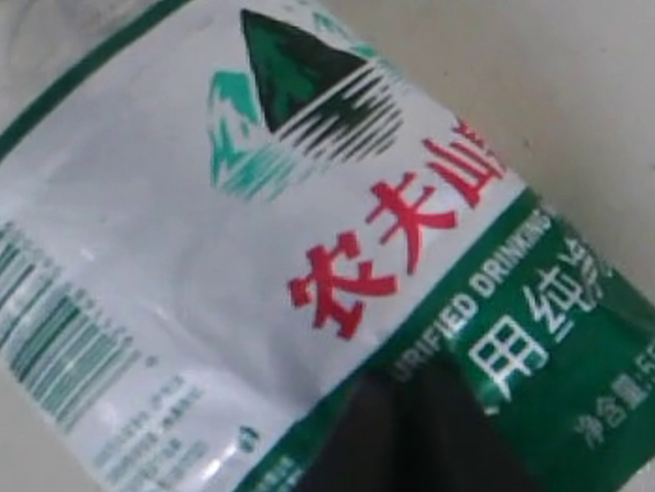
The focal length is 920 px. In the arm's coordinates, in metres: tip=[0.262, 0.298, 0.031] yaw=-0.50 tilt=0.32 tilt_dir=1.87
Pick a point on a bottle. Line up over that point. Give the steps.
Bottle: pixel (196, 209)
Spot straight below the gripper: (466, 344)
Gap right in the image ~ -0.027 m
Gap up in the image ~ 0.029 m
Image right, in the arm's axes = (cos(yaw), sin(yaw)) = (cos(-0.50), sin(-0.50)) = (0.878, -0.479)
Image up, in the arm's axes = (-sin(yaw), cos(yaw)) = (0.479, 0.878)
Move = gap right * image right + gap up * image up = -0.027 * (0.878, -0.479) + 0.029 * (0.479, 0.878) = (-0.010, 0.038) m
Target = tip + move = (0.262, 0.298) + (-0.010, 0.038) = (0.252, 0.336) m
Length of the move = sqrt((-0.010)**2 + 0.038**2) = 0.039 m
Lined up to begin with (within 0.02 m)? 0.039 >= 0.02, so no
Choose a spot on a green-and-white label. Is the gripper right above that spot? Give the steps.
Green-and-white label: pixel (233, 218)
Spot straight below the gripper: (466, 344)
Gap right in the image ~ -0.023 m
Gap up in the image ~ 0.029 m
Image right, in the arm's axes = (cos(yaw), sin(yaw)) = (cos(-0.50), sin(-0.50)) = (0.878, -0.479)
Image up, in the arm's axes = (-sin(yaw), cos(yaw)) = (0.479, 0.878)
Move = gap right * image right + gap up * image up = -0.023 * (0.878, -0.479) + 0.029 * (0.479, 0.878) = (-0.006, 0.036) m
Target = tip + move = (0.262, 0.298) + (-0.006, 0.036) = (0.256, 0.334) m
Length of the move = sqrt((-0.006)**2 + 0.036**2) = 0.036 m
Lined up (within 0.02 m)? 0.036 >= 0.02, so no
